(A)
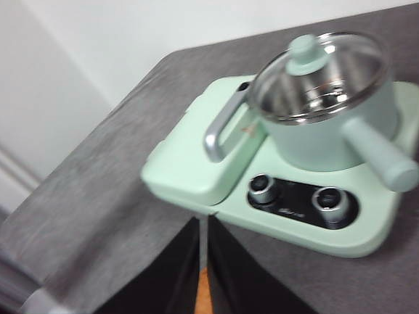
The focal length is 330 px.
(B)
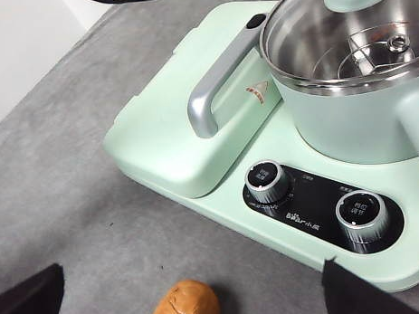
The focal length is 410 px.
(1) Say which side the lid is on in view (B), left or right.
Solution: Right.
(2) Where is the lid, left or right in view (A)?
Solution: Right.
